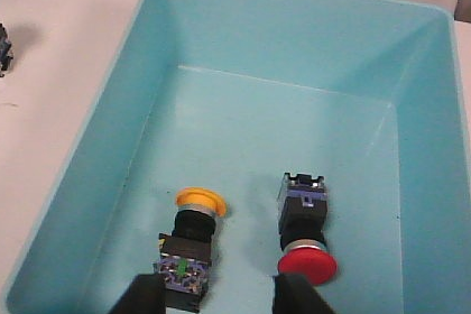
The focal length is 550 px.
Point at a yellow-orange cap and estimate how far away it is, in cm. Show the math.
Position in the image: (194, 194)
Edge pixels: (177, 193), (225, 205)
Span in pixels = sqrt((225 - 177)**2 + (205 - 193)**2) = 49 px
Physical span ~ 3.5 cm
Depth = focal length * physical span / span in pixels = 550 * 3.5 / 49 = 39.3 cm
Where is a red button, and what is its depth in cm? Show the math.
Position in the image: (314, 264)
Edge pixels: (285, 255), (334, 273)
Span in pixels = sqrt((334 - 285)**2 + (273 - 255)**2) = 52 px
Physical span ~ 3.5 cm
Depth = focal length * physical span / span in pixels = 550 * 3.5 / 52 = 37.0 cm
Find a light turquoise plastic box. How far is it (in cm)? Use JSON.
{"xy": [247, 79], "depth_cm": 51.0}
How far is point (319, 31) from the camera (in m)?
0.464
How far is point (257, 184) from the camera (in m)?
0.439
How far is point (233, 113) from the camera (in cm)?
48.3
